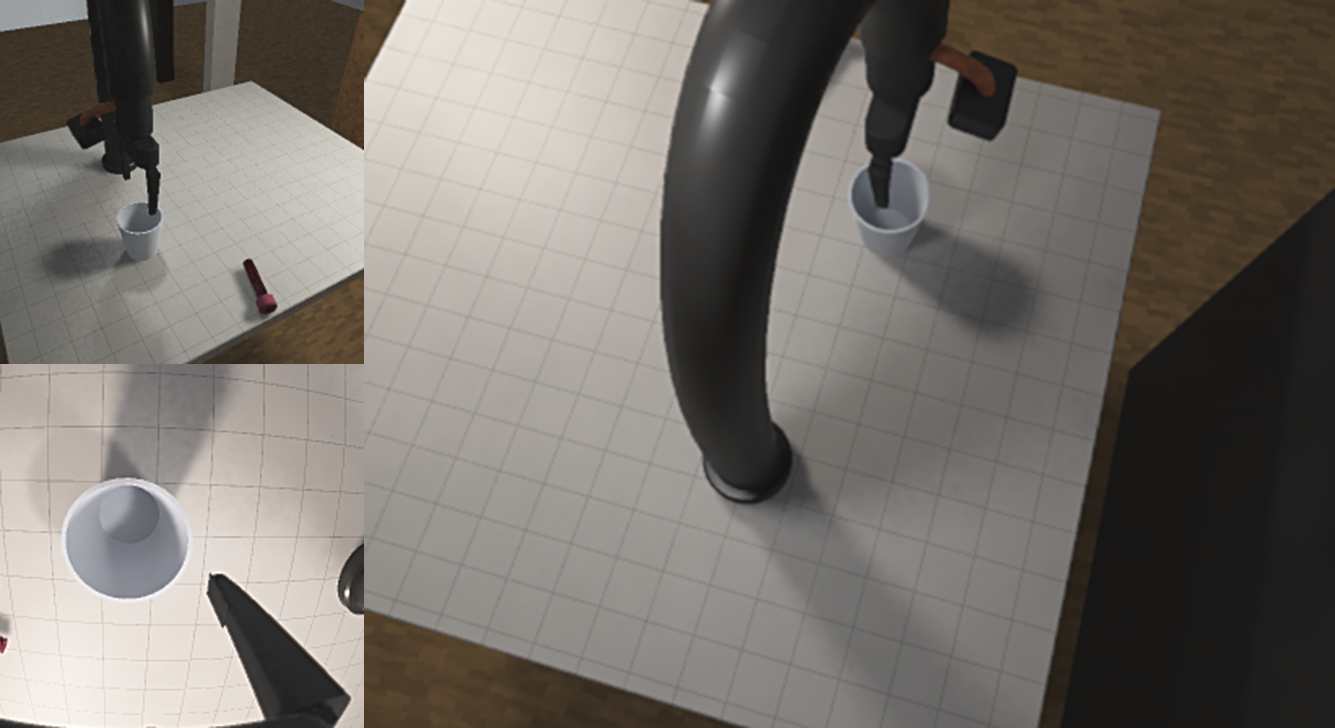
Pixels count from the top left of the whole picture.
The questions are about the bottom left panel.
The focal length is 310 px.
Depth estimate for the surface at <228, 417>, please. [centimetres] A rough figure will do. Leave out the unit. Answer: 26
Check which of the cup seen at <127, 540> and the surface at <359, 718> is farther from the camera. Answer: surface at <359, 718>
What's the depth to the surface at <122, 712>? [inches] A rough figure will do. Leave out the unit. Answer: 14
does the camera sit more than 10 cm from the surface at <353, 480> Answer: Yes
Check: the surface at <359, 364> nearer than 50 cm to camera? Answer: Yes
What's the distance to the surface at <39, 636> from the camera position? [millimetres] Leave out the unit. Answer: 301
